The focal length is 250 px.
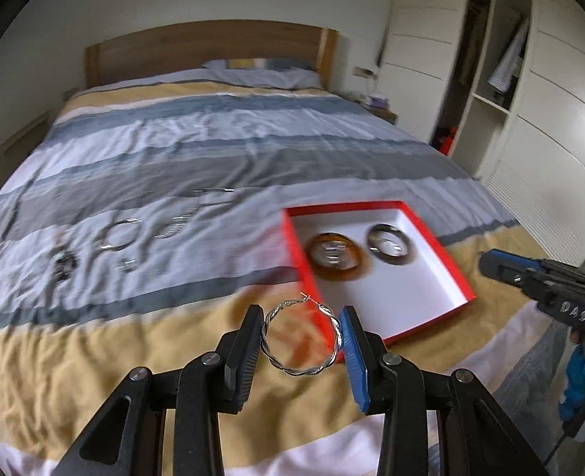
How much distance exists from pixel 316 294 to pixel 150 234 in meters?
0.244

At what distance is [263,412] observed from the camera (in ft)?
0.544

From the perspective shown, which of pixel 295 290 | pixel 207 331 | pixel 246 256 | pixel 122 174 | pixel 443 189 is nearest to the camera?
pixel 207 331

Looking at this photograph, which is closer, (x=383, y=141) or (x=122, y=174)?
(x=122, y=174)

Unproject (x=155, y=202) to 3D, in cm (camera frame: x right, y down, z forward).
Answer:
(-22.7, -6.1, 36.1)

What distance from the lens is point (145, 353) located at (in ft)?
0.633

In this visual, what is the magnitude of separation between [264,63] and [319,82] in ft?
1.315

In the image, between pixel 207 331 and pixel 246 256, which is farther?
pixel 246 256

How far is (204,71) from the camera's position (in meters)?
1.157

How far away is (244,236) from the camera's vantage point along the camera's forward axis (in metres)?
0.330

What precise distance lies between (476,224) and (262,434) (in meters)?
0.537

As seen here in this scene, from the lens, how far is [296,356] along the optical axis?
21.3 centimetres

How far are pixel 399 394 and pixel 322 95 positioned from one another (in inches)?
58.27

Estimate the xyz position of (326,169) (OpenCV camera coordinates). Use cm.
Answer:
(7.1, -14.2, 49.7)

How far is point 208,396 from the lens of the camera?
5.9 cm

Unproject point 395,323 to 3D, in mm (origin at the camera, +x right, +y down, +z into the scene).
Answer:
(121, 100, 260)

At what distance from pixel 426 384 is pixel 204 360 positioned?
7.7 centimetres

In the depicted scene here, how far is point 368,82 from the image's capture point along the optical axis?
1781 mm

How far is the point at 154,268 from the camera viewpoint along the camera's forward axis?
0.883 feet

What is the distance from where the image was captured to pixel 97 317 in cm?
20.6

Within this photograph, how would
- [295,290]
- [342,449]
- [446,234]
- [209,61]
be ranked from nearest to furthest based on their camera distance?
[342,449], [295,290], [446,234], [209,61]

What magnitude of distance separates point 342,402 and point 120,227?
374 millimetres

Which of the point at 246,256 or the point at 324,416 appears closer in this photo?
the point at 324,416
